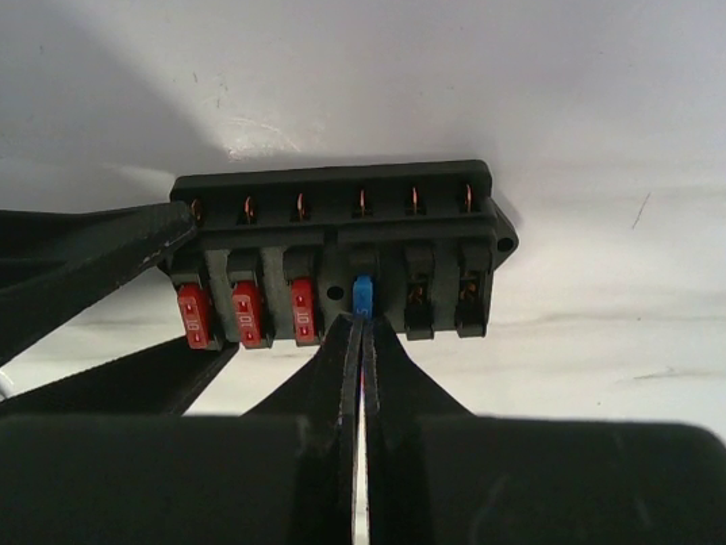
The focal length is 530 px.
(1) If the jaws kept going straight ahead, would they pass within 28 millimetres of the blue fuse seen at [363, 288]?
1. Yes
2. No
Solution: 1.
